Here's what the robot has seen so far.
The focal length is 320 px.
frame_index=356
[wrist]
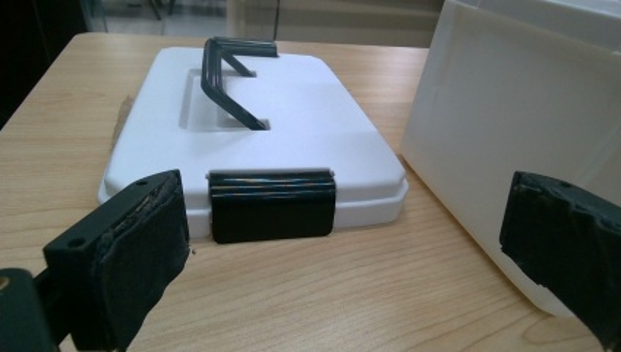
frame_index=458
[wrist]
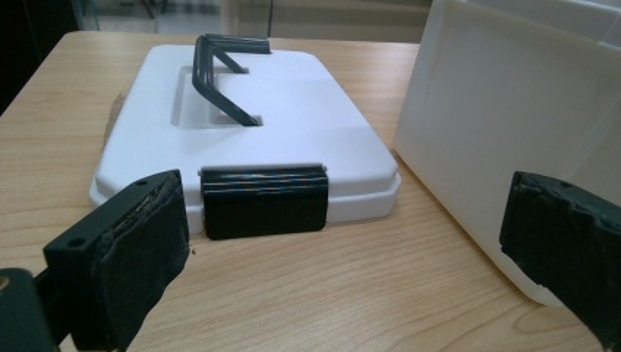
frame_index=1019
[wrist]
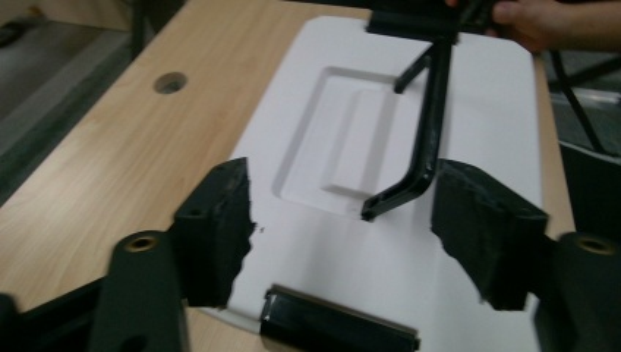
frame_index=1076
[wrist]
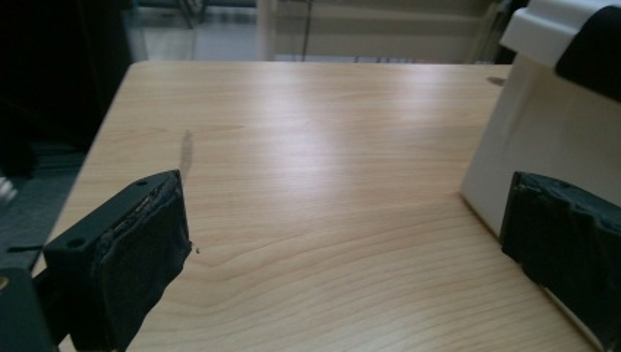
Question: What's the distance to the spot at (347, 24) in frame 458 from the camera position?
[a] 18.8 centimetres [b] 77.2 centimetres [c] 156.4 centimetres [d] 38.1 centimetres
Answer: c

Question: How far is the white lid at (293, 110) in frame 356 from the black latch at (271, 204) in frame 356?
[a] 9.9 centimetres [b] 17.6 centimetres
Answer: a

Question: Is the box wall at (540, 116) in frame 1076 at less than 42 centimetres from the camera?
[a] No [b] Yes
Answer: b

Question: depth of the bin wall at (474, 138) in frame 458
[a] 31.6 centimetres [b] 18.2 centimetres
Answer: b

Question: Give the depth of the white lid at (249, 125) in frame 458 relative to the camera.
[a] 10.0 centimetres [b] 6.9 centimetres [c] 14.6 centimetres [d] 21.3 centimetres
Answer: d

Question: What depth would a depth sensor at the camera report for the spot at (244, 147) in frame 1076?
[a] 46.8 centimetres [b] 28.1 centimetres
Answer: b

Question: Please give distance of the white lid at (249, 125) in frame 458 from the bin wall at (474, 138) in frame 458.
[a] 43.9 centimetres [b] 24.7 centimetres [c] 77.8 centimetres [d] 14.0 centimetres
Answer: d

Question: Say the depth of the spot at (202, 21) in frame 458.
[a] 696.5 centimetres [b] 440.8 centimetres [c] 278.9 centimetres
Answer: c

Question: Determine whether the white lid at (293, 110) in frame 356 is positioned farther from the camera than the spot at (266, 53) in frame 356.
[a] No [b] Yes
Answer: a

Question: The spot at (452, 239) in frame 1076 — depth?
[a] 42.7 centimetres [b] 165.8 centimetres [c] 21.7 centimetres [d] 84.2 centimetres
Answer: c

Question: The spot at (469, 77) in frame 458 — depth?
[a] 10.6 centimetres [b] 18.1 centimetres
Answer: b

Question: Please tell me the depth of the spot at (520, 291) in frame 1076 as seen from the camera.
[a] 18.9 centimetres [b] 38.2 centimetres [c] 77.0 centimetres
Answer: a

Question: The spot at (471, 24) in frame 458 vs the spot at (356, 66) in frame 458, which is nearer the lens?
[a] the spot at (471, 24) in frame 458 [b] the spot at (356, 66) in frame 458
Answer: a

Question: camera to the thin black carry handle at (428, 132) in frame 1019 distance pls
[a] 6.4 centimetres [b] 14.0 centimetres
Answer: b

